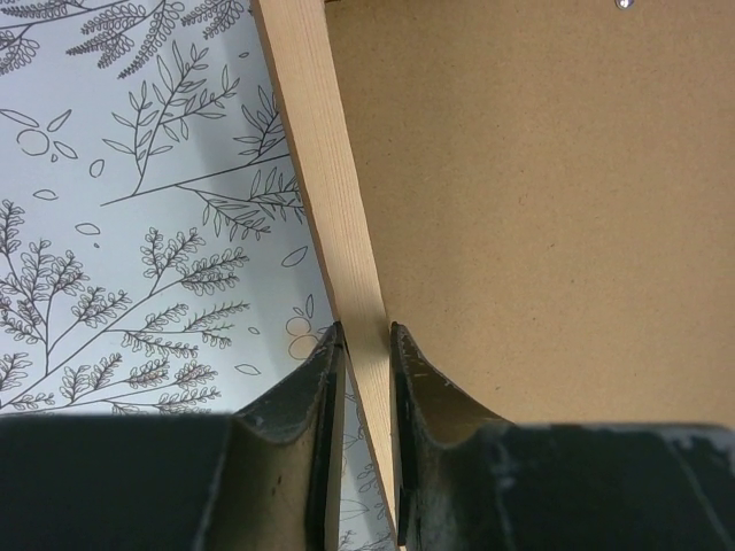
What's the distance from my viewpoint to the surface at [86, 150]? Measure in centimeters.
14.0 cm.
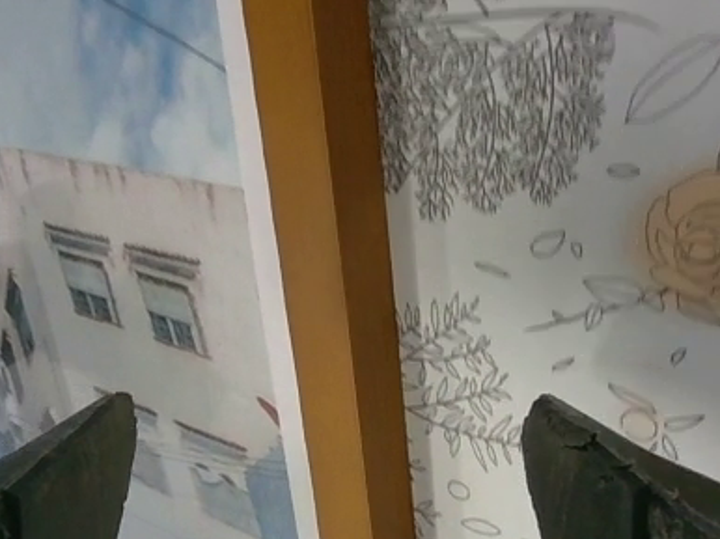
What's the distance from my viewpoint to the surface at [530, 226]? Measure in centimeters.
16.1 cm.
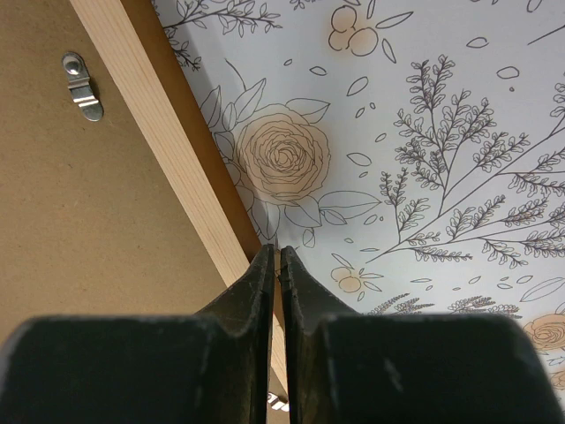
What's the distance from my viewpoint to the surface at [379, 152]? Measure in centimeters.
13.4 cm.
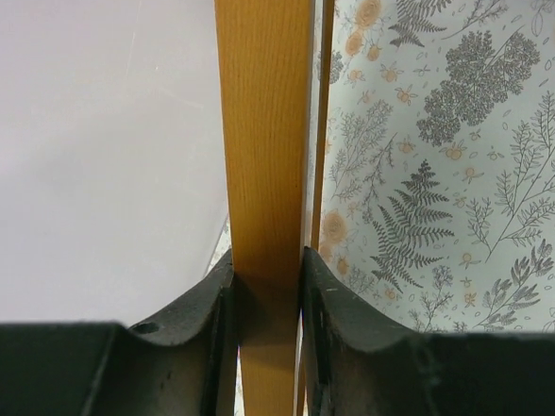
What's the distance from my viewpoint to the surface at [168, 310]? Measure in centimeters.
8.3 cm.
